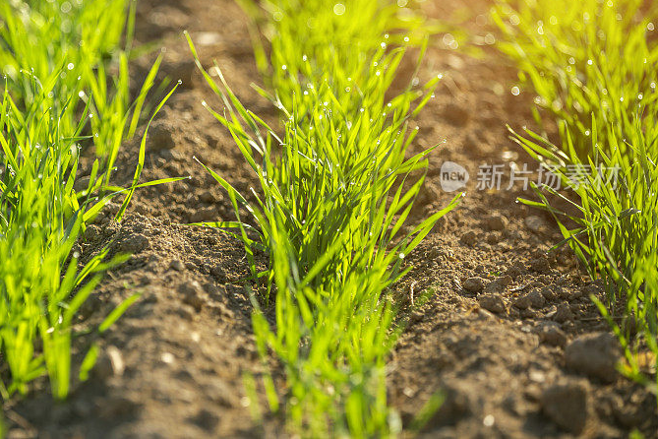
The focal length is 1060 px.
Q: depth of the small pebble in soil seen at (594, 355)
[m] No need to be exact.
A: 0.58
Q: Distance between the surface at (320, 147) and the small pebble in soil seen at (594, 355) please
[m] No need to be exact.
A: 0.21
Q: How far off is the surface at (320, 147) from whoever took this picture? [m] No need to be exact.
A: 0.67
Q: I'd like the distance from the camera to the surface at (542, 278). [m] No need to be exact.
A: 0.68
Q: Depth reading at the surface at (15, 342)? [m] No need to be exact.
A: 0.57
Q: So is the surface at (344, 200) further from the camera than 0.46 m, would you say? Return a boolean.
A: true
